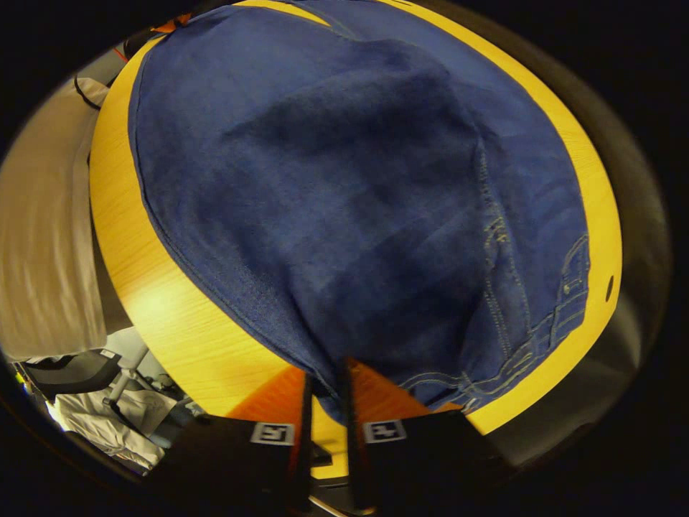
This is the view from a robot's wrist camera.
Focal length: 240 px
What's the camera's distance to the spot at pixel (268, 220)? 120 millimetres.
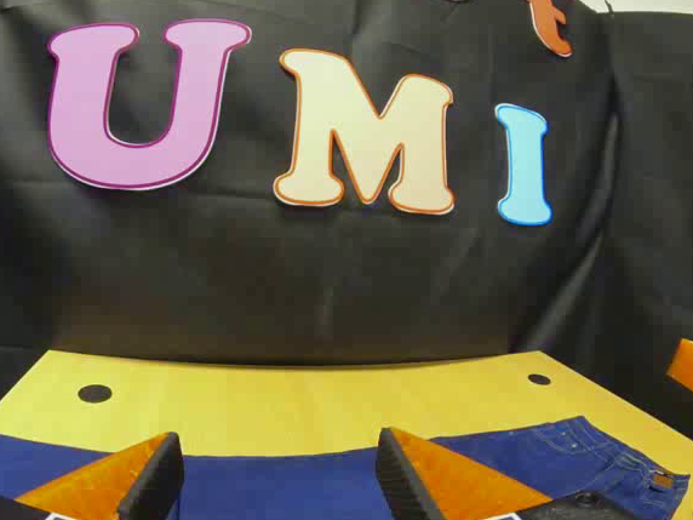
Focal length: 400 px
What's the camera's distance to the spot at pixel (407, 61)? 561 millimetres.
